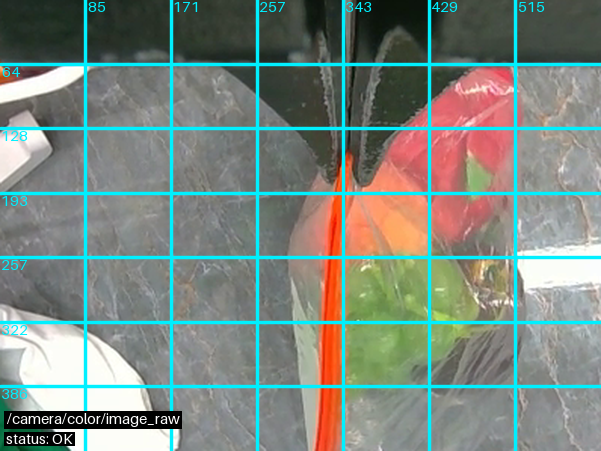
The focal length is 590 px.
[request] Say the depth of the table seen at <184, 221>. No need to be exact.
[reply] Roughly 439 millimetres.
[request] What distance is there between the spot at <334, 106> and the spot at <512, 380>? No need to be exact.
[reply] Roughly 343 millimetres.
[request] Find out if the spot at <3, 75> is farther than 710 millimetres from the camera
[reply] Nope.
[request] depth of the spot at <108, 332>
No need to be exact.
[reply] Roughly 478 millimetres.
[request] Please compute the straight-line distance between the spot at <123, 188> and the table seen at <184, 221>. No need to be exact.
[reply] Roughly 54 millimetres.
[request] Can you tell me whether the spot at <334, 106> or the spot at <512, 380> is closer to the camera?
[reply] The spot at <334, 106>.
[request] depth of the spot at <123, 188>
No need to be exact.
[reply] Roughly 449 millimetres.
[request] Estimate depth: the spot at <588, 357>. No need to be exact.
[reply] Roughly 368 millimetres.
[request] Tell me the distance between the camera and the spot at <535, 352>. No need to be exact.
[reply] Roughly 378 millimetres.
